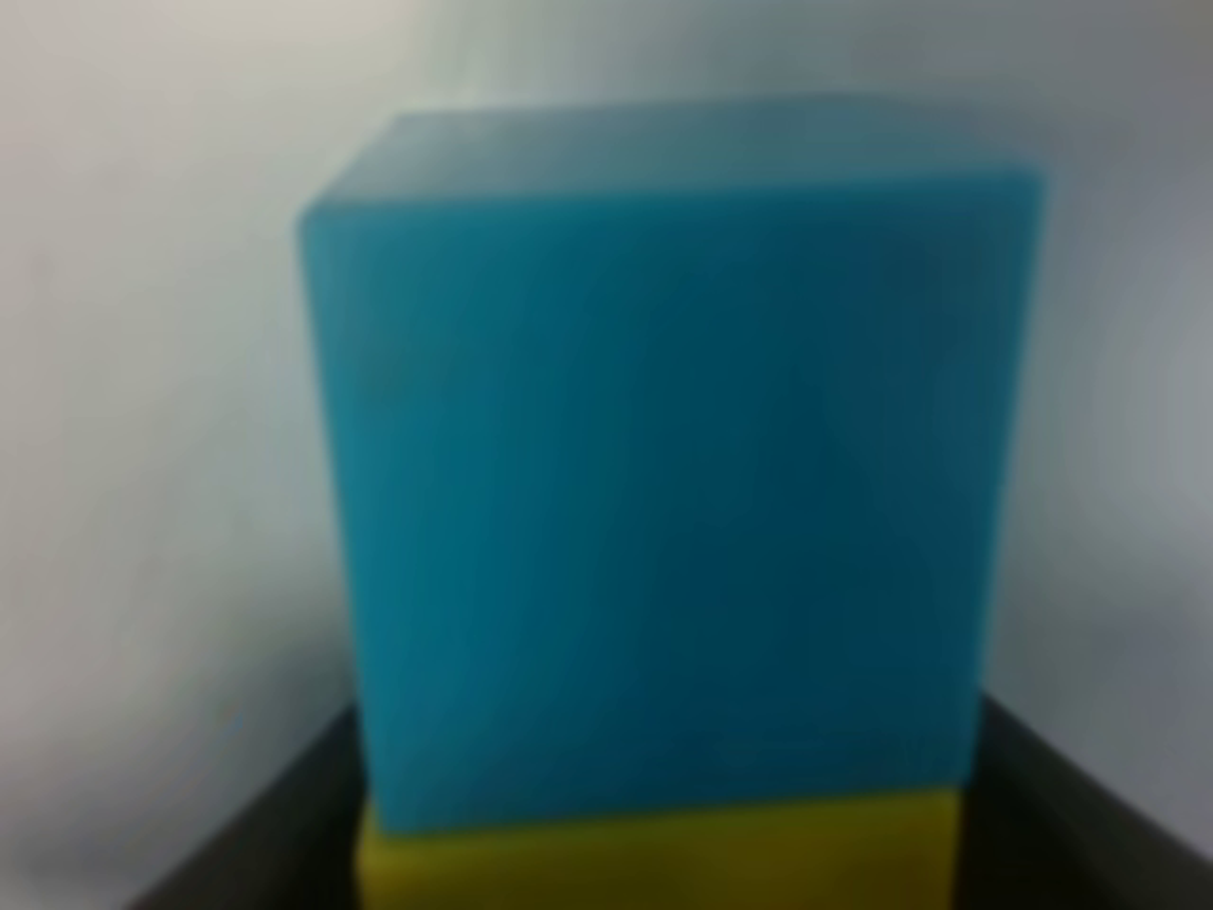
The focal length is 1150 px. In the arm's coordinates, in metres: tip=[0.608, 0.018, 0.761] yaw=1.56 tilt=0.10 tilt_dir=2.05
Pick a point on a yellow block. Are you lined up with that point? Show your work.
Yellow block: at (656, 855)
Where the gripper would land: (634, 743)
Gap right in the picture ≈ -0.002 m
Gap up in the picture ≈ 0.005 m, ignoring height (the point only appears below the landing spot because of the viewpoint)
Picture right, in the arm's axes = (cos(yaw), sin(yaw)) = (cos(1.56), sin(1.56)) = (0.011, 1.000)
Picture up, in the arm's axes = (-sin(yaw), cos(yaw)) = (-1.000, 0.011)
Move = gap right × picture right + gap up × picture up = -0.002 × (0.011, 1.000) + 0.005 × (-1.000, 0.011) = (-0.005, -0.002) m
New position = tip + move = (0.608, 0.018) + (-0.005, -0.002) = (0.603, 0.016) m
Distance to move = √((-0.005)² + (-0.002)²) = 0.005 m
Lined up (within 0.02 m)? 0.005 < 0.02, so yes
